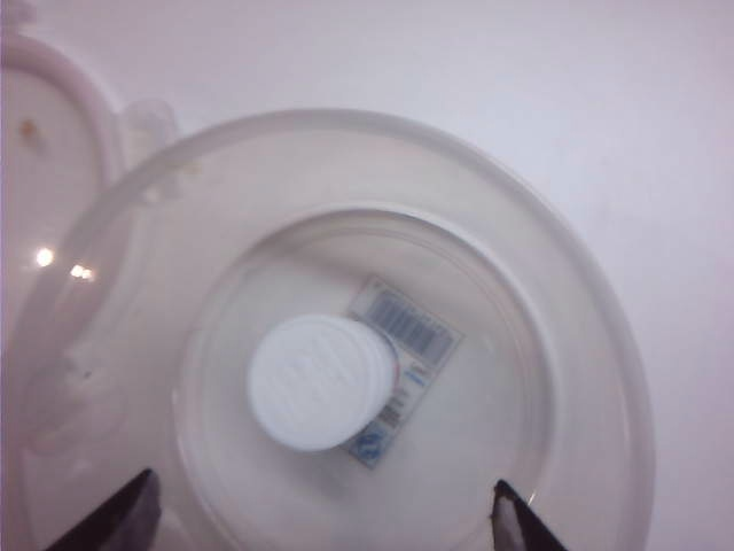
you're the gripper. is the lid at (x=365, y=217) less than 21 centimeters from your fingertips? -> yes
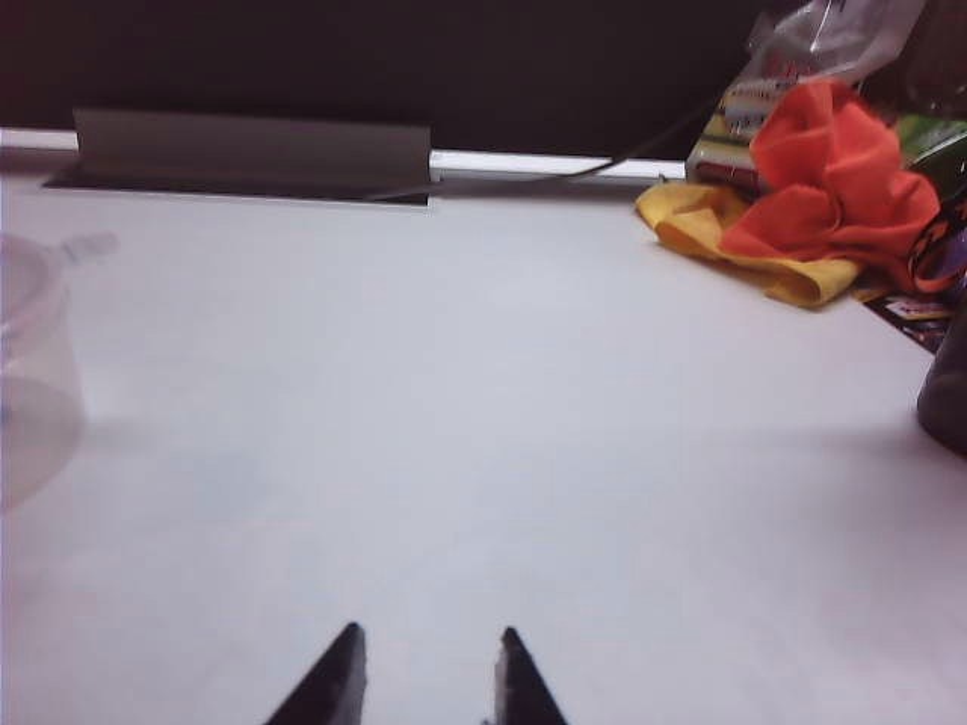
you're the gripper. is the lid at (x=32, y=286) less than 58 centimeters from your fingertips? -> yes
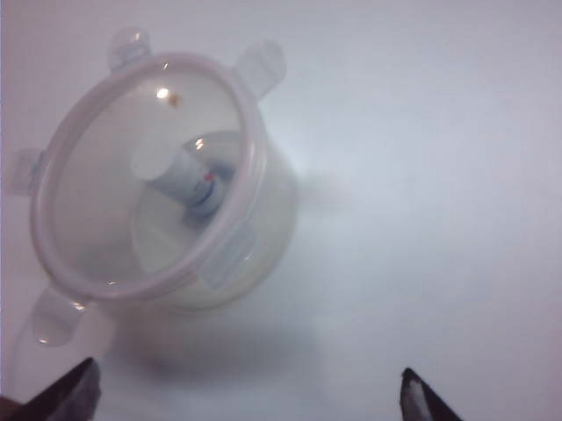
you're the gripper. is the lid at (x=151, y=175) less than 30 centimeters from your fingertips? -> yes
